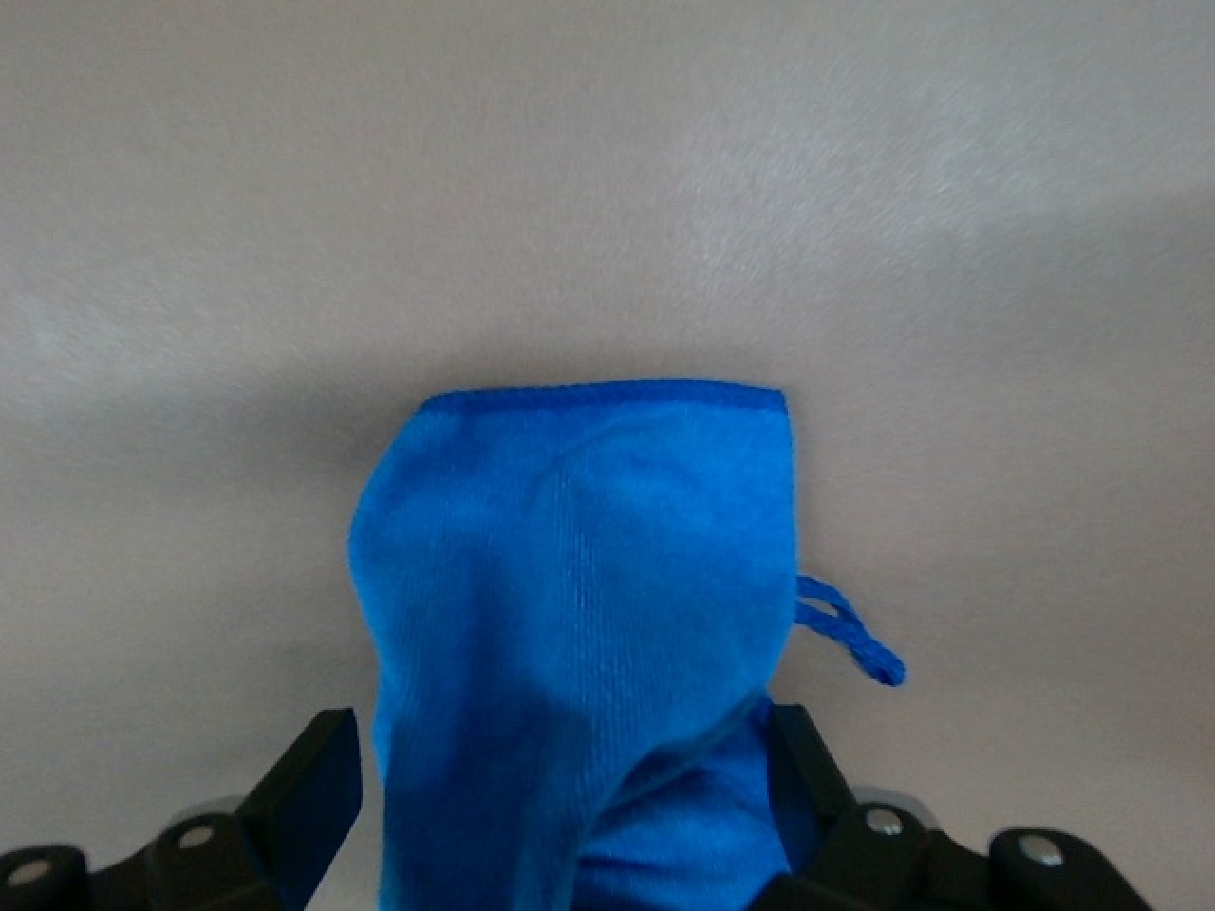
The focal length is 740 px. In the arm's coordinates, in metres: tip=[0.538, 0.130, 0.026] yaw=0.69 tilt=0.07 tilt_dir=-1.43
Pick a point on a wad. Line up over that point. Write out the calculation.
Wad: at (570, 610)
Spot straight below the gripper: (563, 725)
Error right in the image: about 0.002 m
Error up in the image: about 0.029 m
Image right, in the arm's axes = (cos(yaw), sin(yaw)) = (cos(0.69), sin(0.69)) = (0.771, 0.637)
Image up, in the arm's axes = (-sin(yaw), cos(yaw)) = (-0.637, 0.771)
Move = error right * image right + error up * image up = 0.002 * (0.771, 0.637) + 0.029 * (-0.637, 0.771) = (-0.017, 0.024) m
Goal = tip + move = (0.538, 0.130) + (-0.017, 0.024) = (0.521, 0.154) m
Length of the move = sqrt((-0.017)^2 + 0.024^2) = 0.029 m
Lined up before moving (within 0.02 m)? 0.029 >= 0.02, so no
